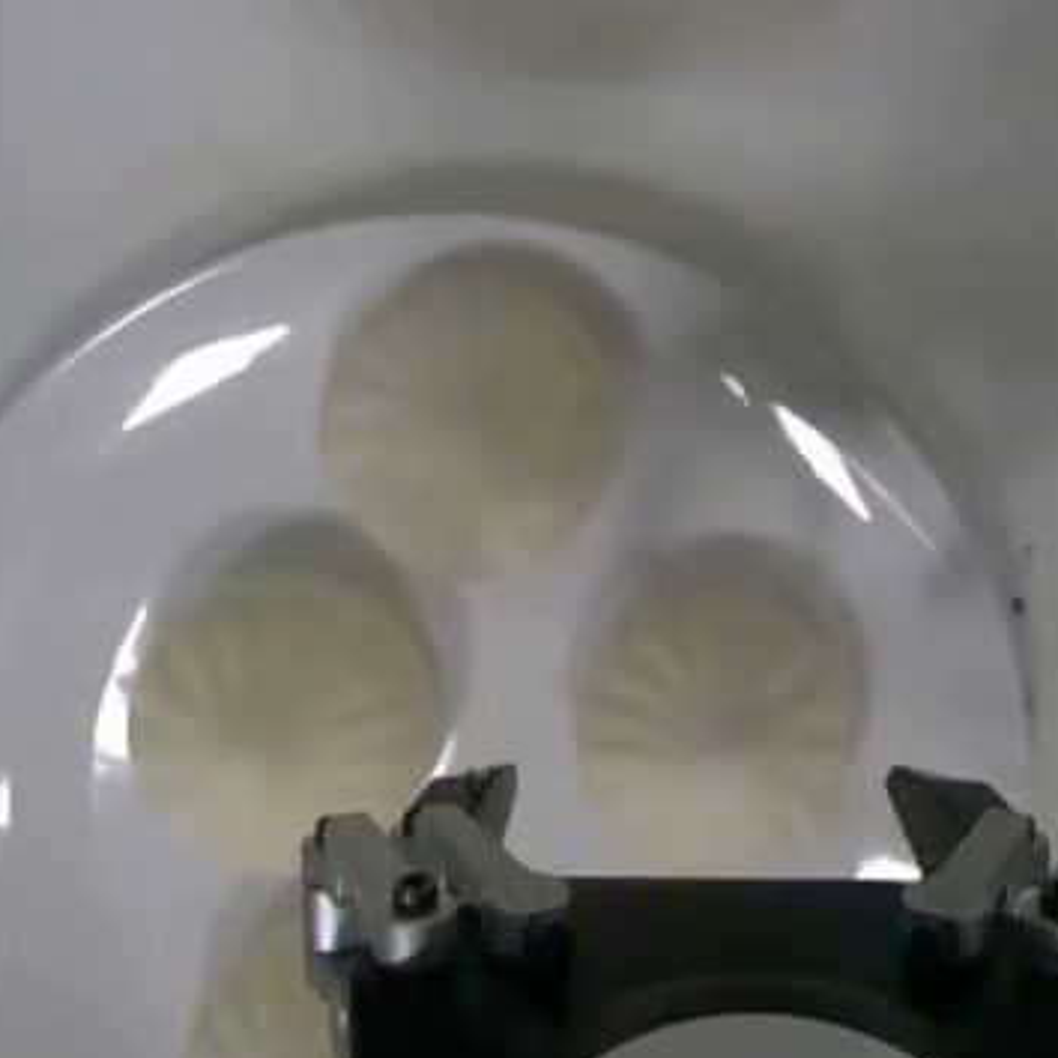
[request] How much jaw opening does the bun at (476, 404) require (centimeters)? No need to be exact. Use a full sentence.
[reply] The estimated width of the bun at (476, 404) is 8 centimeters.
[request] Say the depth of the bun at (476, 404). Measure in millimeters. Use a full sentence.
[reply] The camera sees the bun at (476, 404) at a depth of 264 millimeters.
